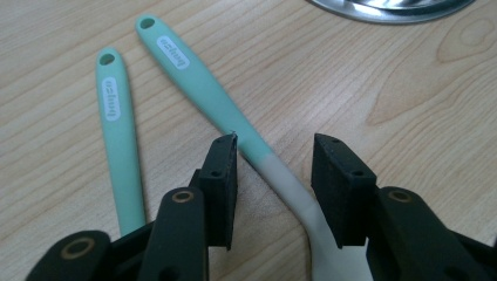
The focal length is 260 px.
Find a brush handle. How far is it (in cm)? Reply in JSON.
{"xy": [113, 87], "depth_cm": 12.4}
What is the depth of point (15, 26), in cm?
14.6
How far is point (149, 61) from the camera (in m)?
0.14
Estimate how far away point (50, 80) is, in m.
0.13
